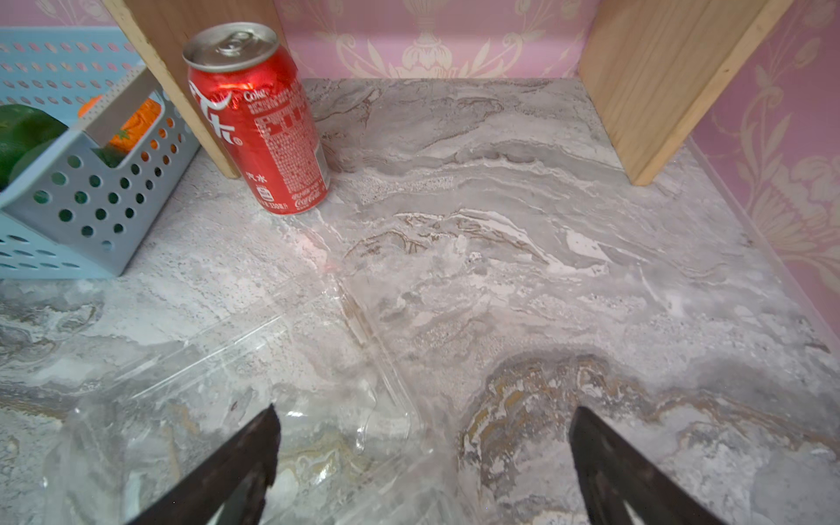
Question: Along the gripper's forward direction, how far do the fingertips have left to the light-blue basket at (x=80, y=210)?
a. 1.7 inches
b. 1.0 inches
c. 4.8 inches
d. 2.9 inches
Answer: c

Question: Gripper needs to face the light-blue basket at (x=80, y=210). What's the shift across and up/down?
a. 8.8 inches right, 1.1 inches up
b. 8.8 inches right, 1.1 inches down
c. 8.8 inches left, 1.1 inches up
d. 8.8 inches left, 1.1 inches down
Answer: c

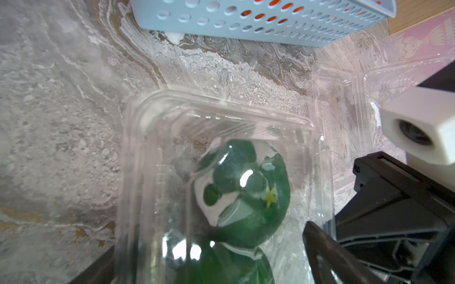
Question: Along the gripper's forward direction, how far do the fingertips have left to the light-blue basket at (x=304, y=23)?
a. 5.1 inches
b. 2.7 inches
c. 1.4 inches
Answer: a

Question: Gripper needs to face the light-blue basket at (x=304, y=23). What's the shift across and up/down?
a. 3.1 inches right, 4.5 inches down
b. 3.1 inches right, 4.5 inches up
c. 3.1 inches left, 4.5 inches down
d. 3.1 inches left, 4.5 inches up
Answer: b

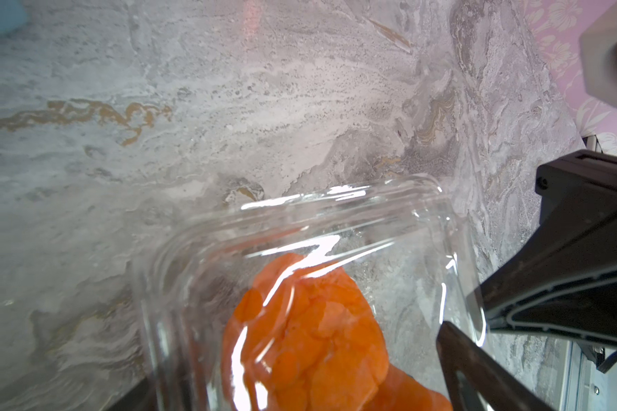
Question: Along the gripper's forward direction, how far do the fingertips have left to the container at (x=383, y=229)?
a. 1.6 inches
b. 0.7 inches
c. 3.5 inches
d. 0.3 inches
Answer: c

